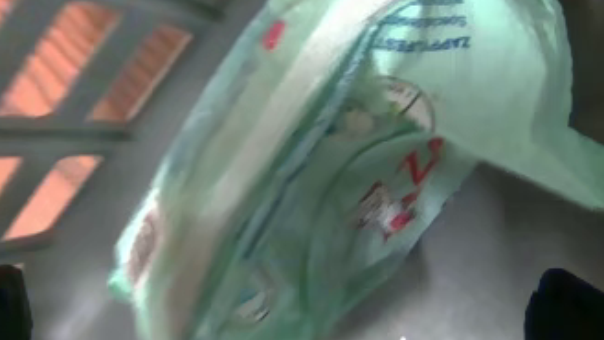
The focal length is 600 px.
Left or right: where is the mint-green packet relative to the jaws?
right
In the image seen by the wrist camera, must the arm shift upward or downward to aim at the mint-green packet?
up
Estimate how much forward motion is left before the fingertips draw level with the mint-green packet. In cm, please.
1.4
